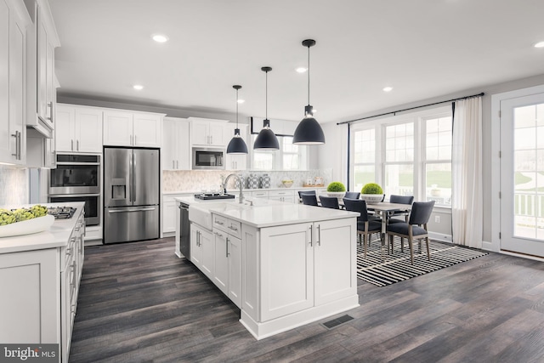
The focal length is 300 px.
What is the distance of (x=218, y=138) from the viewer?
666cm

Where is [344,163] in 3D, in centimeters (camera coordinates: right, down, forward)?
(183, -45, 764)

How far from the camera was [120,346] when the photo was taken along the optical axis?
2.25 metres

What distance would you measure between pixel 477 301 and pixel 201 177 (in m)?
5.48

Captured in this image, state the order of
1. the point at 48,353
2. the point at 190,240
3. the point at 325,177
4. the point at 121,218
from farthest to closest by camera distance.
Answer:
the point at 325,177 > the point at 121,218 > the point at 190,240 > the point at 48,353

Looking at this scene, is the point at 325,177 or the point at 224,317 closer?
the point at 224,317

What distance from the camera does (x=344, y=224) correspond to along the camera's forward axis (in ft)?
9.23

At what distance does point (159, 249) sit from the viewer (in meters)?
5.07

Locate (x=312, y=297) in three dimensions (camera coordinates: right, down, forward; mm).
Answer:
(350, 1002, 2627)

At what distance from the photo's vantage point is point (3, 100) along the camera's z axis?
177 centimetres

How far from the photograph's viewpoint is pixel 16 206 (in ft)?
11.0

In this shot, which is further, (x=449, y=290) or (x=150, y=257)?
(x=150, y=257)

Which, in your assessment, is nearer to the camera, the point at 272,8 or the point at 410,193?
the point at 272,8

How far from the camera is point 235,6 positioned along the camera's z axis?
2609 millimetres

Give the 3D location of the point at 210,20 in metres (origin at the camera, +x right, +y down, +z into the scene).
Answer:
(-0.58, -1.51, 2.86)

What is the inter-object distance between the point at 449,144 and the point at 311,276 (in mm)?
4466

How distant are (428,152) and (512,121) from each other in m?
1.47

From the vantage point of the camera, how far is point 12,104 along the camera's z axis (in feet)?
6.25

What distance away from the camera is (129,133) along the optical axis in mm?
5641

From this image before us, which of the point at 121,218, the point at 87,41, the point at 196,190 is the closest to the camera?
the point at 87,41

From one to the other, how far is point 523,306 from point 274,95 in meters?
4.44

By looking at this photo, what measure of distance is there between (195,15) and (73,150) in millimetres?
3748

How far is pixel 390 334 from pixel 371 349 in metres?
0.30
